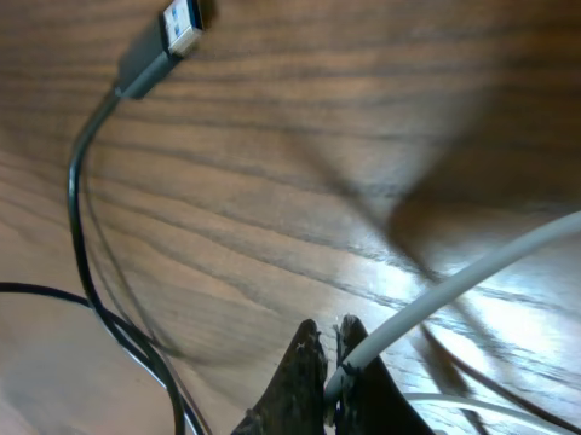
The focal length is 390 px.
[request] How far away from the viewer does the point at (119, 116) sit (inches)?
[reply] Its depth is about 6.2 inches.
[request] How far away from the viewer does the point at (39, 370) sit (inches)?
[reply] Its depth is about 13.3 inches.
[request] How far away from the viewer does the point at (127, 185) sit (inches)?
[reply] Its depth is about 6.7 inches.
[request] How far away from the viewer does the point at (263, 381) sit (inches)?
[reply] Its depth is about 6.8 inches.
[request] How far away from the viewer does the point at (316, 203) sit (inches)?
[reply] Its depth is about 4.7 inches.
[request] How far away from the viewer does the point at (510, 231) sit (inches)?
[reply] Its depth is about 3.6 inches.
